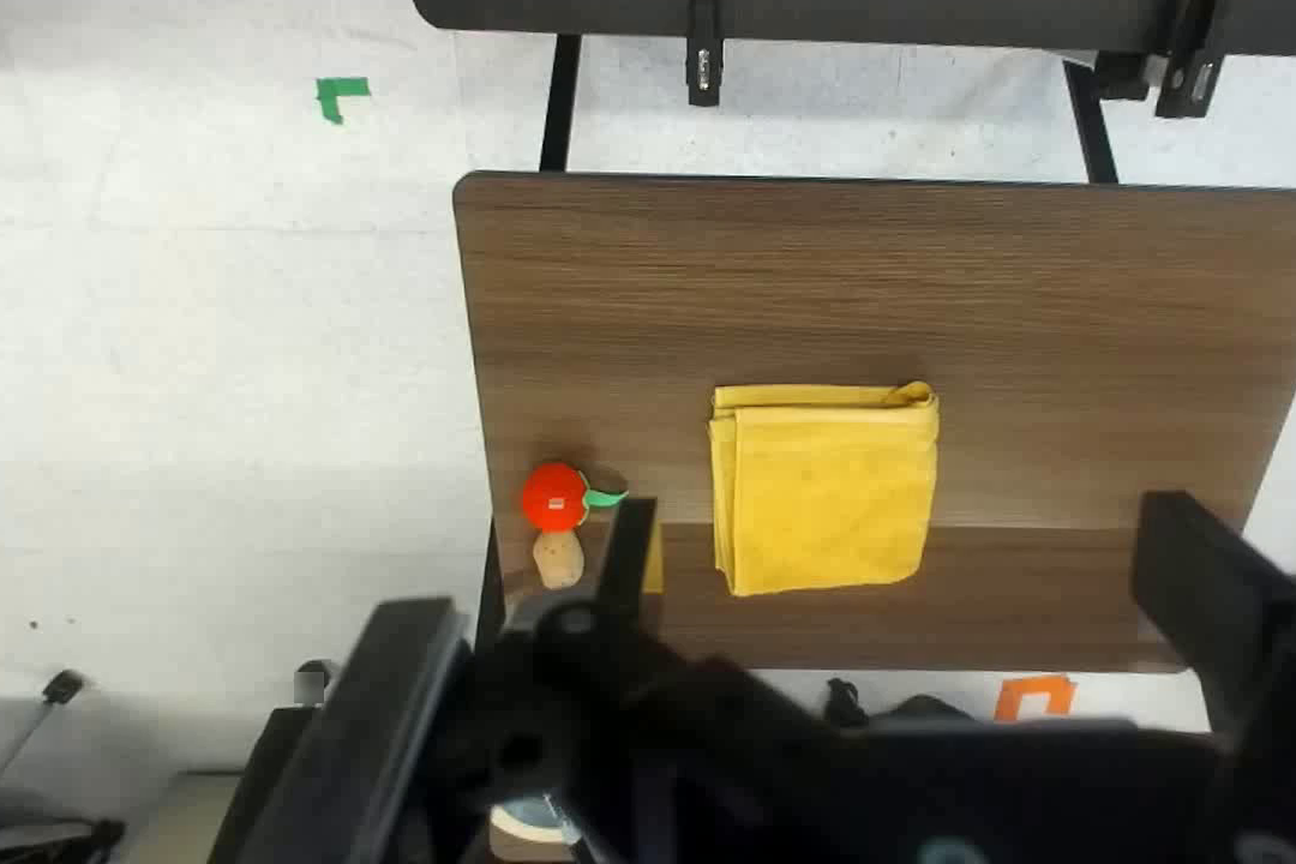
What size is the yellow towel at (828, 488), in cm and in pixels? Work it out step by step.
Actual size ≈ 17.6 cm
Edge pixels: (713, 491), (933, 486)
Size in pixels = √((933 - 713)² + (491 - 486)²) = 220 px
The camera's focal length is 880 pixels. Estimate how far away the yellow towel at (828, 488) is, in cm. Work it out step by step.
Depth = focal length × actual size / size in pixels = 880 × 17.6 / 220 = 70.4 cm
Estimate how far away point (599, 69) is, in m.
1.210
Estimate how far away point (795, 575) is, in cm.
74.9
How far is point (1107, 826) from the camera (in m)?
0.082
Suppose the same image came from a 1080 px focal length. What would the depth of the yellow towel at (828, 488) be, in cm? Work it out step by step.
Depth = focal length × actual size / size in pixels = 1080 × 17.6 / 220 = 86.4 cm
